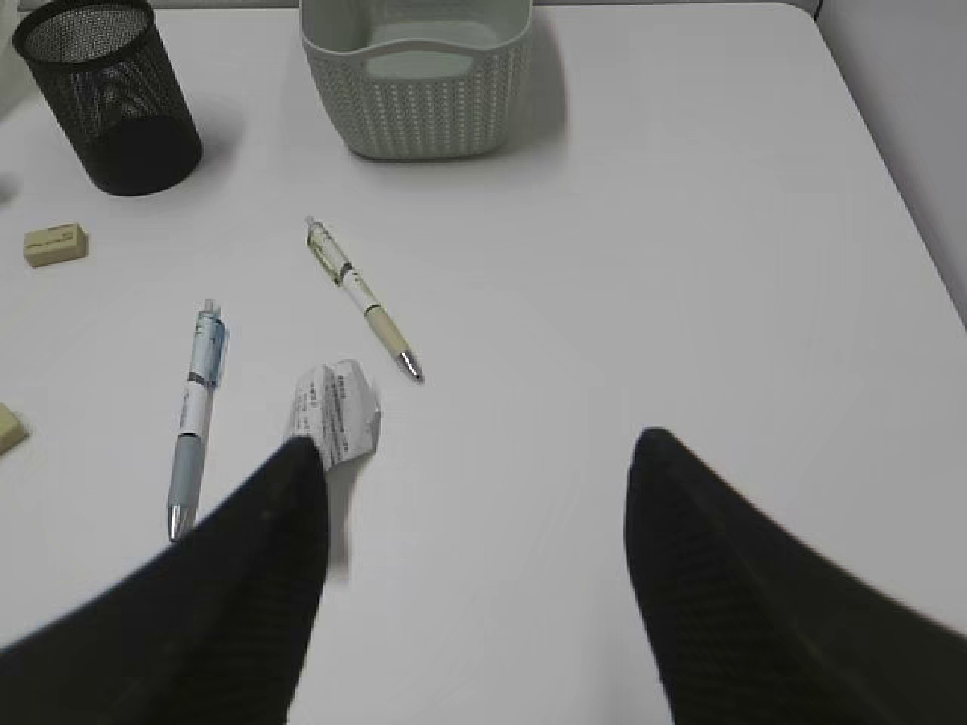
Assuming grippers parked at each side edge of the image and the closer one picks things up, will the right gripper pick up the paper located at 334,404?
A: no
B: yes
-> A
If the camera pans steadily, which direction, left or right, makes the pen holder located at 98,109 drop out of view soonest?
A: right
B: left
-> A
